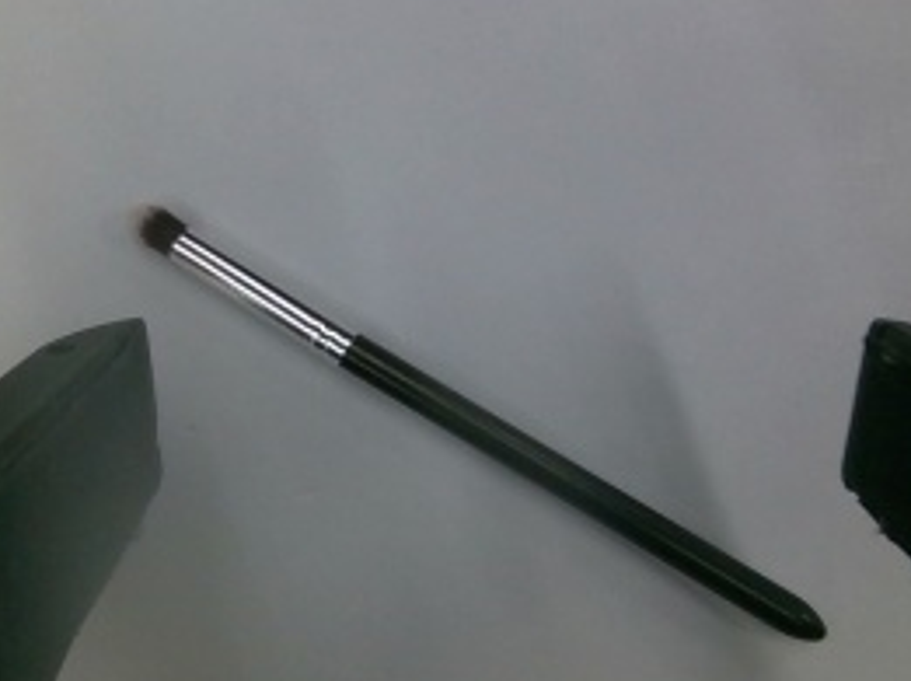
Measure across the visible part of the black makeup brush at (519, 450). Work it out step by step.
Physical size ≈ 15.5 cm
Opposite edges: (141, 220), (821, 634)
Size in pixels = √((821 - 141)² + (634 - 220)²) = 796 px
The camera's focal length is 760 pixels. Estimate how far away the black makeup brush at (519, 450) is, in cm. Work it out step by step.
Depth = focal length · physical size / size in pixels = 760 · 15.5 / 796 = 14.8 cm
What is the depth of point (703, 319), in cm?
15.0
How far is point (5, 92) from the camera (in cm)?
16.1
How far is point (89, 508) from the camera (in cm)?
7.6
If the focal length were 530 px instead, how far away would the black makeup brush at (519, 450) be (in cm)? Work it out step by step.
Depth = focal length · physical size / size in pixels = 530 · 15.5 / 796 = 10.3 cm
